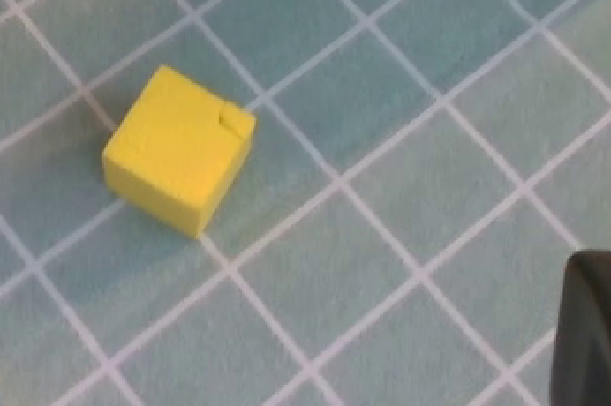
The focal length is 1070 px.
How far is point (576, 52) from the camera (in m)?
0.40
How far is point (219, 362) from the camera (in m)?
0.34
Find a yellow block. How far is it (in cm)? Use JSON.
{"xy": [175, 156], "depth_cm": 33.4}
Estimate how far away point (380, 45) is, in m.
0.40
